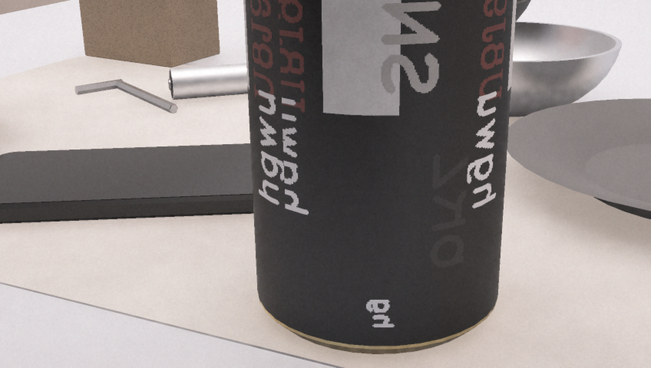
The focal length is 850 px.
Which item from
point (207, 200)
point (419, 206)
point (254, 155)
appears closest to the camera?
point (419, 206)

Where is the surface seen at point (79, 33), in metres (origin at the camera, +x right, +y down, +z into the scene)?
(-0.208, -0.128, 0.716)

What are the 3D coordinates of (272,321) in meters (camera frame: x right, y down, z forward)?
(-0.016, 0.041, 0.252)

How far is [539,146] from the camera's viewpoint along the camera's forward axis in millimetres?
365

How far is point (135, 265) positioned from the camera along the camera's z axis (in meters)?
0.290

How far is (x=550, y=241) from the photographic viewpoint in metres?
0.303

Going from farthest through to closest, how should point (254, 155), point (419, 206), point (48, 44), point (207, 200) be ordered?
1. point (48, 44)
2. point (207, 200)
3. point (254, 155)
4. point (419, 206)

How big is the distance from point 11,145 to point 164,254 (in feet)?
0.540

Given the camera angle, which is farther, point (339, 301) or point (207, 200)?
point (207, 200)

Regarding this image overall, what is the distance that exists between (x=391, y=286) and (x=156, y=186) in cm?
14.6

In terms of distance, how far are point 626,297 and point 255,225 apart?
0.117 m

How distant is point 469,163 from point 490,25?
3.5 cm

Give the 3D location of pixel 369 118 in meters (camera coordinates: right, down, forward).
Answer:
(0.011, -0.016, 0.207)

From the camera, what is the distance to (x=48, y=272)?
0.285m

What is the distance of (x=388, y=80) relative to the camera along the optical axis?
203mm

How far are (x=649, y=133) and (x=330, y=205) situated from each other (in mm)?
238

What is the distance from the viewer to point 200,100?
1.634ft

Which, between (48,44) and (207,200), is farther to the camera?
(48,44)

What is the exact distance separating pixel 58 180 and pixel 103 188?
23mm

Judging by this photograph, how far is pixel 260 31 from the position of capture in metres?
0.216

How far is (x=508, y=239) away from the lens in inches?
12.01

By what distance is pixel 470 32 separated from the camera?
0.205 meters

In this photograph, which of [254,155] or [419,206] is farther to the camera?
[254,155]
